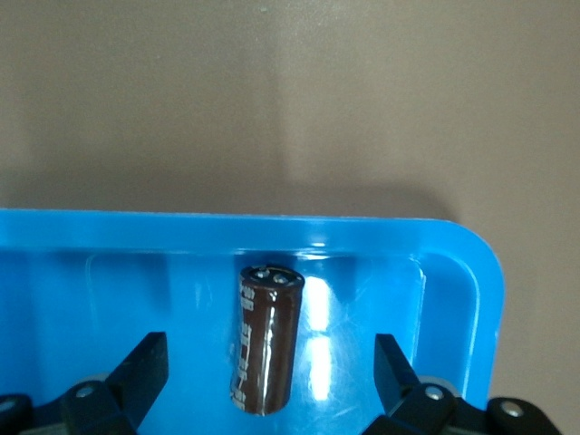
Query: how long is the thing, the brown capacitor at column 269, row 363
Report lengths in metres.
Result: Approximately 0.067 m.
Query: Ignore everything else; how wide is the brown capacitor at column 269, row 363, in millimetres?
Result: Approximately 24 mm.
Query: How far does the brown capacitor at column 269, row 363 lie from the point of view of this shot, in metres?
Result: Approximately 0.151 m.
